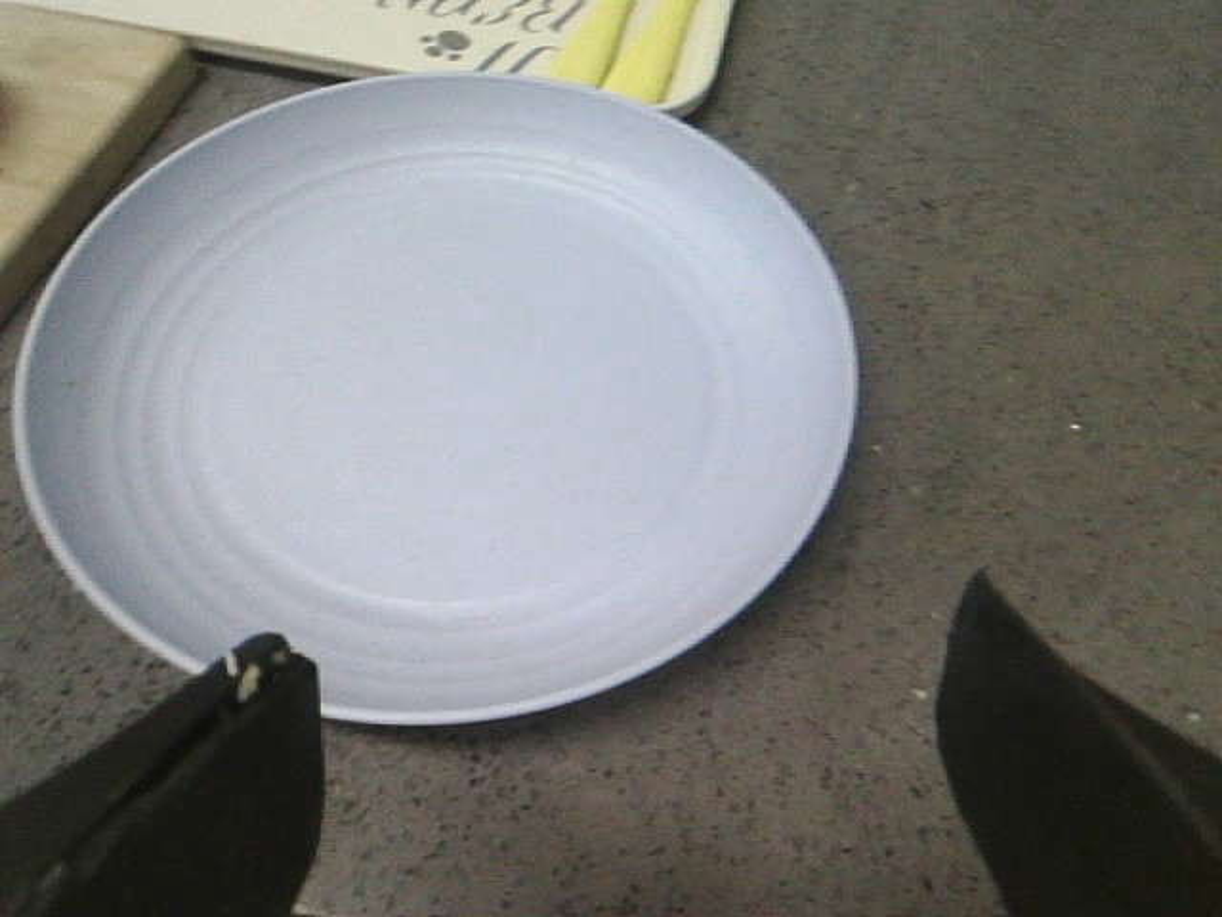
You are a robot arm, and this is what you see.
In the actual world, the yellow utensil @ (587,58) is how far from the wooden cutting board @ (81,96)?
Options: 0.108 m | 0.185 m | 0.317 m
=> 0.185 m
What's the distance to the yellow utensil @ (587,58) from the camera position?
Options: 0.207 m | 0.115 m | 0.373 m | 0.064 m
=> 0.373 m
